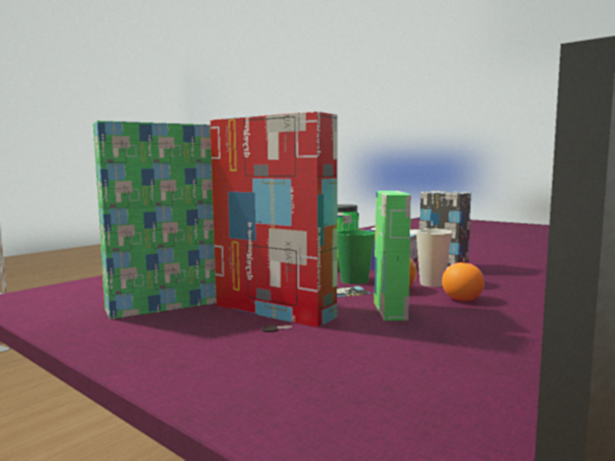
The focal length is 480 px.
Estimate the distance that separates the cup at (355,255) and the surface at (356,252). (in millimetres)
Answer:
approx. 8 millimetres
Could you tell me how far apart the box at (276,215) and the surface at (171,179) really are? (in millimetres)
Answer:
approx. 185 millimetres
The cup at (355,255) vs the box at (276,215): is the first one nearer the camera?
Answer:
no
